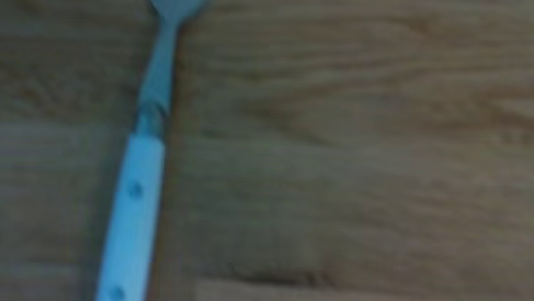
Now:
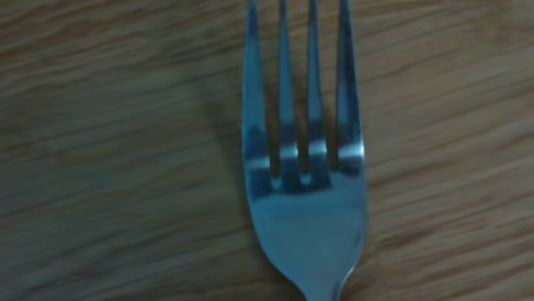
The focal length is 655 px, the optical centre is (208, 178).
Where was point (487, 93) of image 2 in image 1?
out of view
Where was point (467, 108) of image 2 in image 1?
out of view
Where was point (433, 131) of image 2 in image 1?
out of view
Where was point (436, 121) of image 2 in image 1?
out of view
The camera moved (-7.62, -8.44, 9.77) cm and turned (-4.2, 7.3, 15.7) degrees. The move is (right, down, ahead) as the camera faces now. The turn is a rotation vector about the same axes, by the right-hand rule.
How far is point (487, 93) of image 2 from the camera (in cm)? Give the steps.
Same point in image 1: out of view, so can't triangulate
Depth by eye ≈ 15.8 cm
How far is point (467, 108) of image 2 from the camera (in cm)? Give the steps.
Same point in image 1: out of view, so can't triangulate
Depth by eye ≈ 15.7 cm
